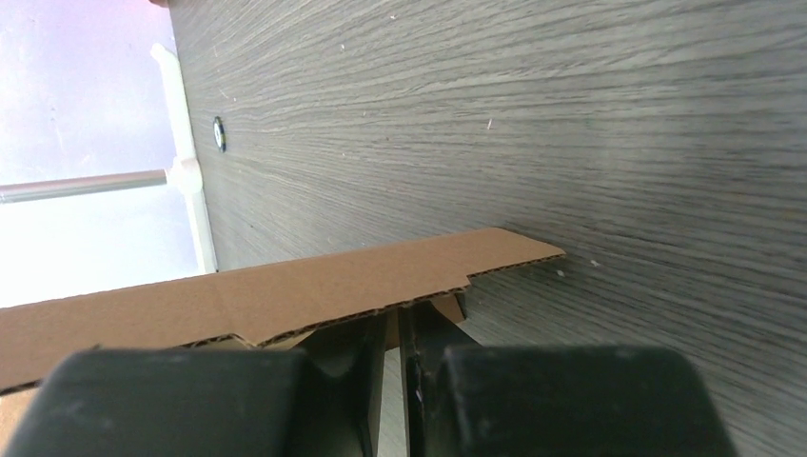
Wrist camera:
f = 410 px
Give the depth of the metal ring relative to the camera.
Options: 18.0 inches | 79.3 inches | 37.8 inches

18.0 inches

